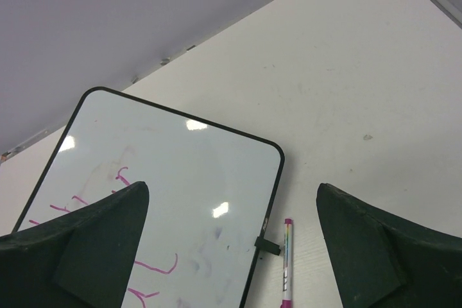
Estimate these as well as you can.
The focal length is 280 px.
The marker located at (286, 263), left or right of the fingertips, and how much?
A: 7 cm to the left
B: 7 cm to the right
B
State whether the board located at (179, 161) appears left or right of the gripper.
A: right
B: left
B
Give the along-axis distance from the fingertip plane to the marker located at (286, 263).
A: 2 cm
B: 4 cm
B
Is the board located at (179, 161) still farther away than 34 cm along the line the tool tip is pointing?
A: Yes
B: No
B
